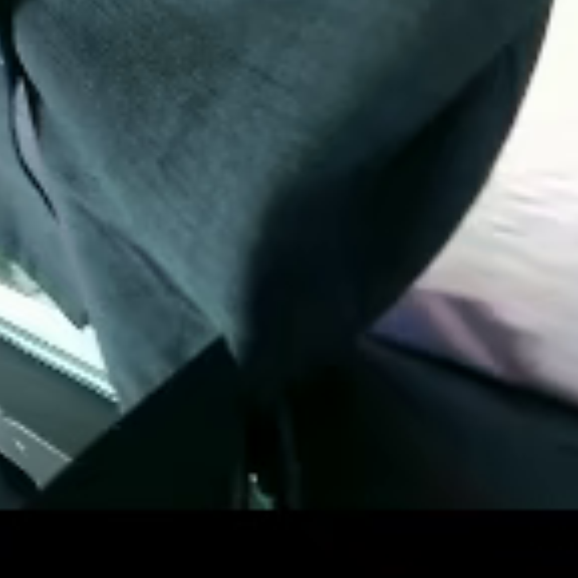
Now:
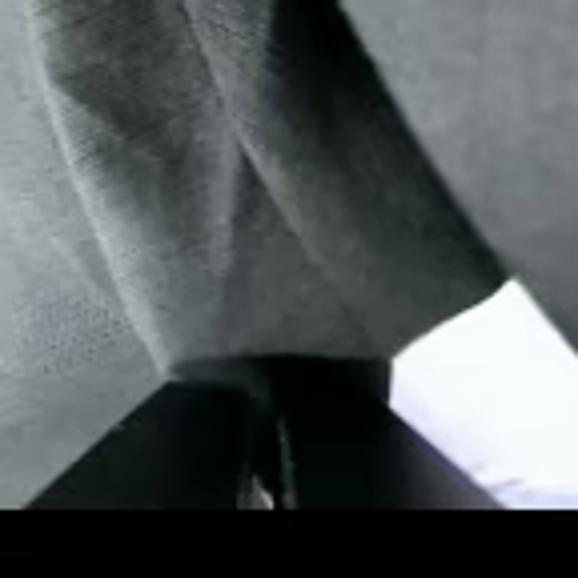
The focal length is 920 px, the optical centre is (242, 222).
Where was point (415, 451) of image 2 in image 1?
on the gripper
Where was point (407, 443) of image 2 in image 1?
on the gripper
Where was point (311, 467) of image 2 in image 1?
on the gripper
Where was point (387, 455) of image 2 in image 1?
on the gripper
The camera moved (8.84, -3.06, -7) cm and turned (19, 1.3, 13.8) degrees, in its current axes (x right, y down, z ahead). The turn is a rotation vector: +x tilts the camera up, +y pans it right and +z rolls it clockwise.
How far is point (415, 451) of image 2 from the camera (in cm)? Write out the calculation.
Match in image 1: it moves with the camera, so can't triangulate
Depth ≈ 14.1 cm
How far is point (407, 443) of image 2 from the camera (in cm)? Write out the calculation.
Match in image 1: it moves with the camera, so can't triangulate
Depth ≈ 14.4 cm
